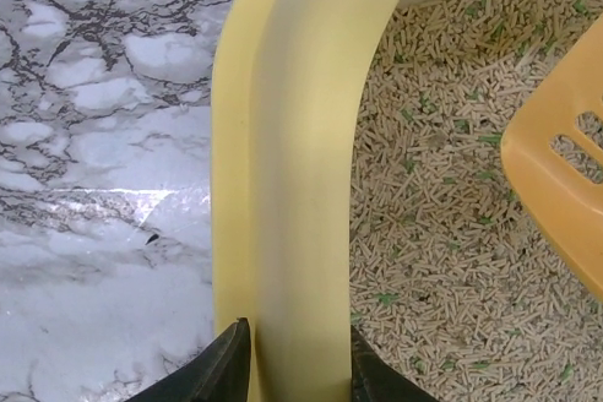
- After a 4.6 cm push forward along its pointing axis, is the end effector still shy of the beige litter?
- Yes.
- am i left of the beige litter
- Yes.
